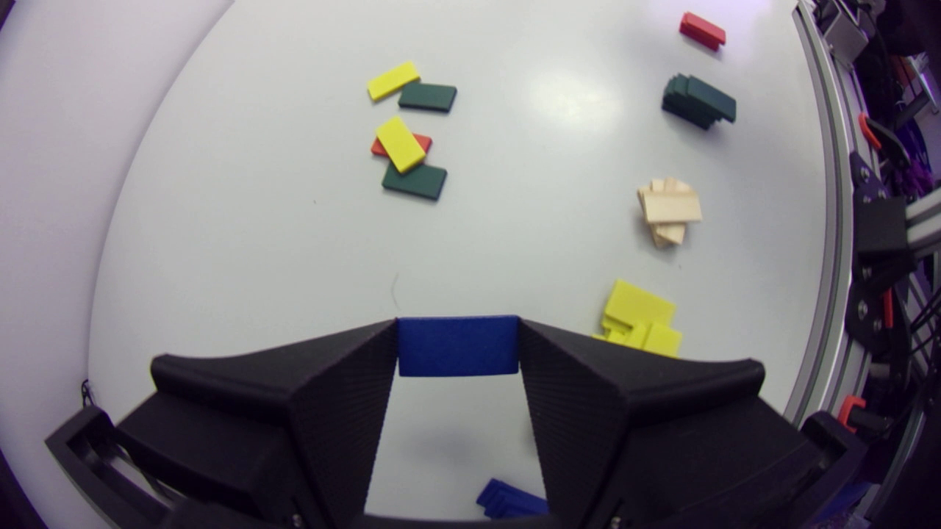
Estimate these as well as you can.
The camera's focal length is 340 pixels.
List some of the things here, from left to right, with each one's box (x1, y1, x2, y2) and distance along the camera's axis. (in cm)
- yellow block: [368, 61, 420, 101]; 24.2 cm
- yellow block: [376, 116, 426, 173]; 21.8 cm
- dark green block: [382, 163, 447, 201]; 21.7 cm
- dark green block: [398, 82, 457, 112]; 23.5 cm
- yellow block: [602, 279, 676, 327]; 16.4 cm
- yellow block: [640, 323, 682, 358]; 14.7 cm
- light wooden block: [640, 192, 702, 223]; 17.0 cm
- dark green block: [663, 95, 719, 126]; 18.3 cm
- red block: [680, 12, 726, 51]; 18.8 cm
- dark green block: [687, 76, 736, 122]; 16.3 cm

